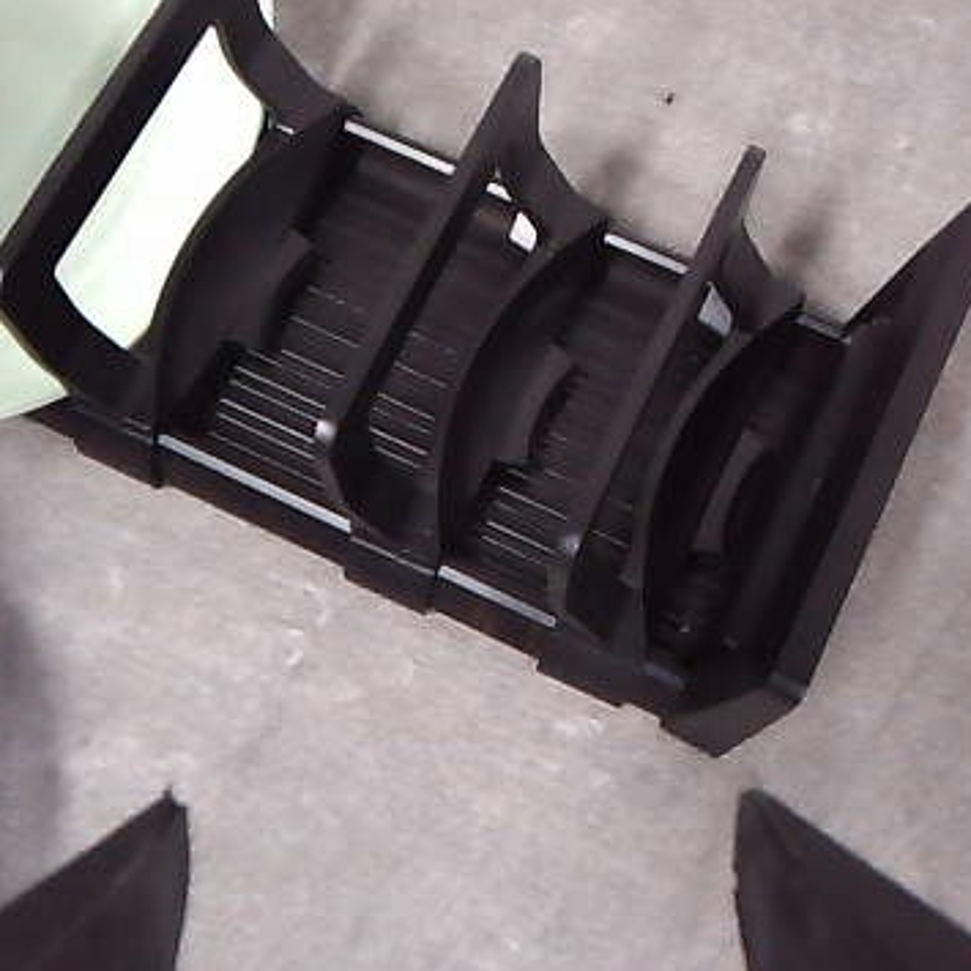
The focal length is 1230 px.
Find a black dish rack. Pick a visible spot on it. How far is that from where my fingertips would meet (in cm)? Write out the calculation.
Where the fingertips would meet: at (466, 836), depth ≈ 12.3 cm
Black dish rack: at (674, 556), depth ≈ 30.2 cm
Forward = object depth − fingertip depth = 30.2 − 12.3 = 17.9 cm
Right of the fingertips ≈ 5.2 cm
Down from the fingertips ≈ -2.6 cm
Distance = √(forward² + right² + down²) = √(17.9² + 5.2² + (-2.6)²) = 18.8 cm
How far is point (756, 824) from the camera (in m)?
0.114
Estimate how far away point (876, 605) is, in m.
0.316
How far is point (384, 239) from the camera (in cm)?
34.2
